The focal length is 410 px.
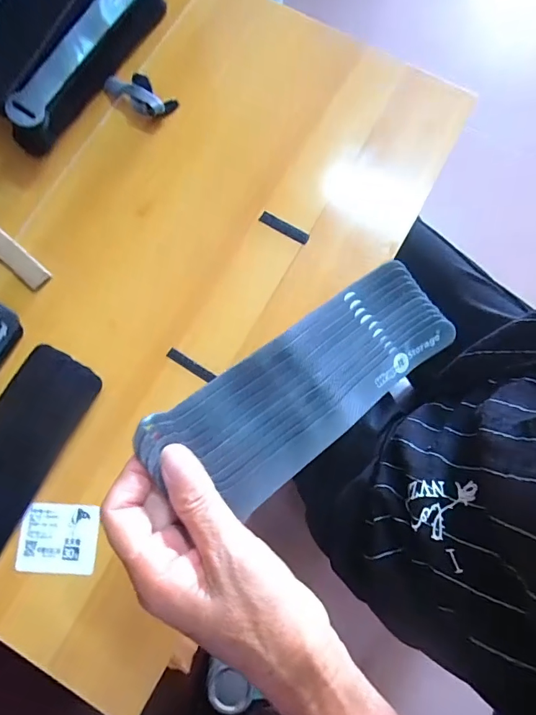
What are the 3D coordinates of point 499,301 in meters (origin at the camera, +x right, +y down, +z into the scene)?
(0.246, -0.060, 0.438)

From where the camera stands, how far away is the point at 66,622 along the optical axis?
30.6 centimetres

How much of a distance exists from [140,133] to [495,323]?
390 millimetres

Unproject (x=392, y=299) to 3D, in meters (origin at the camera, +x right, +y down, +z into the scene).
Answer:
(0.081, -0.038, 0.270)

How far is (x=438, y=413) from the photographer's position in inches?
14.49

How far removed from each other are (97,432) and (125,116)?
295 mm

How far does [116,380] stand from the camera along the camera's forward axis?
37.3cm

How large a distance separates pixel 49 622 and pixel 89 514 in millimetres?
79

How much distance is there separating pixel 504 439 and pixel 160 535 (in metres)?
0.214

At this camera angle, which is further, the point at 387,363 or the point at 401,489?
the point at 401,489

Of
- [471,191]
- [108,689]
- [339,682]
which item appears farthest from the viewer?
[471,191]

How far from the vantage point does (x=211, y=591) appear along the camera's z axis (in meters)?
0.177

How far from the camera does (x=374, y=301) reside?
0.882 feet

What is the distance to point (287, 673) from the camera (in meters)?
0.169

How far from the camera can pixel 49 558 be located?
31.6 cm

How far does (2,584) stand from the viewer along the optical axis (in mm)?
311

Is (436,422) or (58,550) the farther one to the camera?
(436,422)

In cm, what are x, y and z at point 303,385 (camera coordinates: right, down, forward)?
(2.1, 1.6, 24.0)

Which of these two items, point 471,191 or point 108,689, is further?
point 471,191

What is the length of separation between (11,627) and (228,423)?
9.70 inches

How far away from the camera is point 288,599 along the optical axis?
185mm

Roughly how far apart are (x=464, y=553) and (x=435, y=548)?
0.018 m

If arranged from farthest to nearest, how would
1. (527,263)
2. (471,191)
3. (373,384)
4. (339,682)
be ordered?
(527,263), (471,191), (373,384), (339,682)
